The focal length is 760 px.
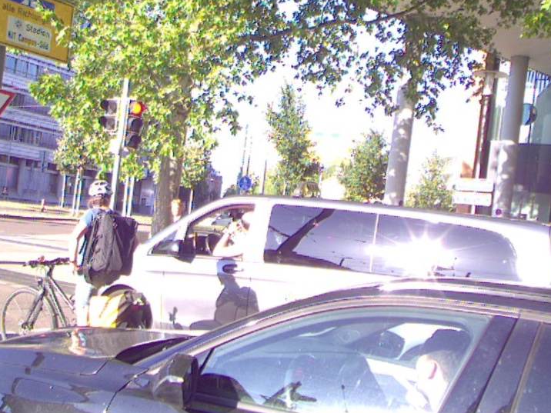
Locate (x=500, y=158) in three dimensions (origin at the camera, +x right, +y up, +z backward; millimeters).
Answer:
(10347, 2135, -36196)

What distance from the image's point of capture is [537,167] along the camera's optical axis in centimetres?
3996

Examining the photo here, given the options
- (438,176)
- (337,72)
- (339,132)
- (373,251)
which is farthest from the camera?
(438,176)

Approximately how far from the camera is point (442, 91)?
23.0 m

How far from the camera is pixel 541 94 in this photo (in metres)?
41.3

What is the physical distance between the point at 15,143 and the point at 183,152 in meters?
65.7

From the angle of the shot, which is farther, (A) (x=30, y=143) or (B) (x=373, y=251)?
(A) (x=30, y=143)

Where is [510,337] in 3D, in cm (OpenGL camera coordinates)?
(64, -35, -214)

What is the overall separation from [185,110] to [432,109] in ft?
22.6

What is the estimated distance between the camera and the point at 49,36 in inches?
598

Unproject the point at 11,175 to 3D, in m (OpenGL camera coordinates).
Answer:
(-27.67, 3.08, -77.50)

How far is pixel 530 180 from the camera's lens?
4008 centimetres

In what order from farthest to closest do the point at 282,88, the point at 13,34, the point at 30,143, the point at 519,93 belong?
the point at 30,143 → the point at 282,88 → the point at 519,93 → the point at 13,34

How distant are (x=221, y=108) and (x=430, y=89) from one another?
7.52m

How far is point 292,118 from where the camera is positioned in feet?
125

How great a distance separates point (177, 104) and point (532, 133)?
28749 millimetres

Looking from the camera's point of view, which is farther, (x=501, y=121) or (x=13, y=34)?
(x=501, y=121)

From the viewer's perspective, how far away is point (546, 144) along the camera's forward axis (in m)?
39.8

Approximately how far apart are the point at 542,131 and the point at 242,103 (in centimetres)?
2906

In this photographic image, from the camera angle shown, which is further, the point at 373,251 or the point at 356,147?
the point at 356,147

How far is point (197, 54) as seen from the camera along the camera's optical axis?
17450mm

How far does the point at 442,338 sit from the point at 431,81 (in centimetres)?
1851

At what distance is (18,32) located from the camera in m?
14.6
